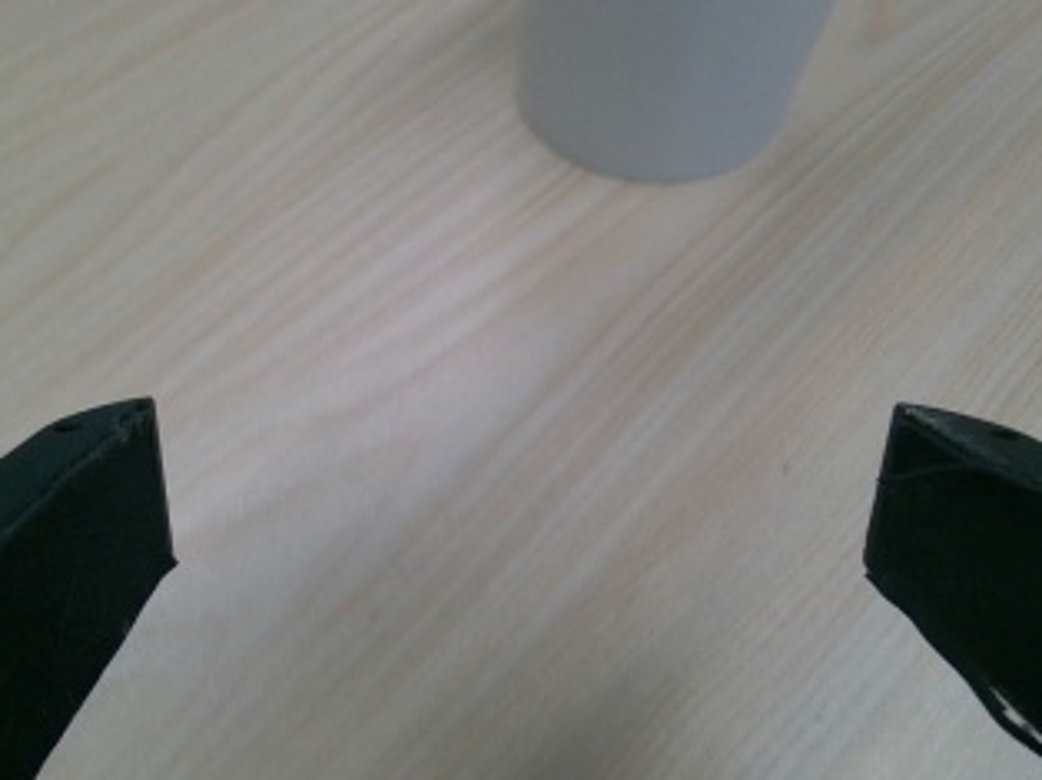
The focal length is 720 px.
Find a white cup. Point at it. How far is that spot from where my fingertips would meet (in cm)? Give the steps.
Where the fingertips would meet: at (513, 436), depth ≈ 11.4 cm
White cup: at (658, 68), depth ≈ 17.7 cm
Ahead = object depth - fingertip depth = 17.7 - 11.4 = 6.3 cm
Right of the fingertips ≈ 4.1 cm
Down from the fingertips ≈ -8.7 cm
Distance = sqrt(ahead^2 + right^2 + down^2) = sqrt(6.3^2 + 4.1^2 + (-8.7)^2) = 11.5 cm
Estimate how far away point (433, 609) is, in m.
0.152
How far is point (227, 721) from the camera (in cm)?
14.3
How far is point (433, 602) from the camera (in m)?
0.153
